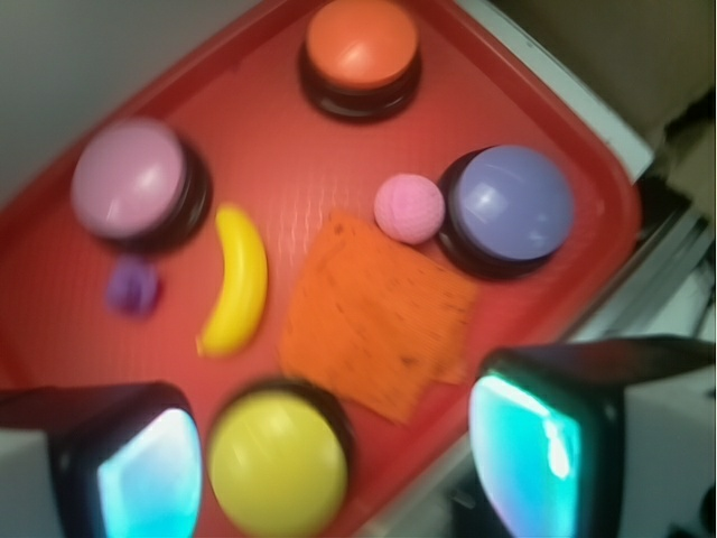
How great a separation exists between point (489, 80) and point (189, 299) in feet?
0.923

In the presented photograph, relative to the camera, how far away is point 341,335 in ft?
0.758

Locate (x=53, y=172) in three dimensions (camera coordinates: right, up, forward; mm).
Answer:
(-217, 77, 263)

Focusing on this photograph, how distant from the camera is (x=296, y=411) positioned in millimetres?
200

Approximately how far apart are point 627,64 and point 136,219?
15.29 inches

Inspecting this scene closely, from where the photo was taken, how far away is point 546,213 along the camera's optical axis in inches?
8.96

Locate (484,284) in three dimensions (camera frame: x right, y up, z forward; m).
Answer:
(0.097, -0.007, 0.248)

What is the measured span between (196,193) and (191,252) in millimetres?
41

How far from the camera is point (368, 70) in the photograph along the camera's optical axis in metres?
0.251

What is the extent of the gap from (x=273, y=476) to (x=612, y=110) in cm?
37.9

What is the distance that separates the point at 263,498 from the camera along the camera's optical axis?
0.623ft

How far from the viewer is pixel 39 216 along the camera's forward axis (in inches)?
10.34

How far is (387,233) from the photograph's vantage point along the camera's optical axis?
0.236 m

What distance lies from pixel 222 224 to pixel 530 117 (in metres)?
0.245

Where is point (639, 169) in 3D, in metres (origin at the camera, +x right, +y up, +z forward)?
(0.244, 0.086, 0.283)

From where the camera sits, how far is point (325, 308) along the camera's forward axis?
233mm

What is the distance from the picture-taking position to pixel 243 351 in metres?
0.242

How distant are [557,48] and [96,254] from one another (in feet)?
1.347
